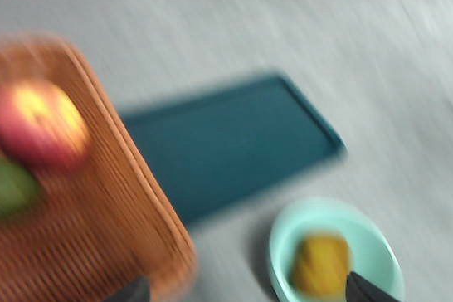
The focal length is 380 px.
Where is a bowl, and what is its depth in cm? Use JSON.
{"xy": [283, 244], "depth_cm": 35.6}
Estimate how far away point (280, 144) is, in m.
0.46
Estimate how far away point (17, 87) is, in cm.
31.7
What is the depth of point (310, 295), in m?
0.34
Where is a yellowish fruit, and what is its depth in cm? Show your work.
Location: (319, 265)
Opposite edges: (315, 298), (329, 233)
Apparent size = sqrt((329 - 315)^2 + (298 - 233)^2) = 66 px
Real size ≈ 6.2 cm
Depth = focal length * real size / apparent size = 380 * 6.2 / 66 = 35.7 cm
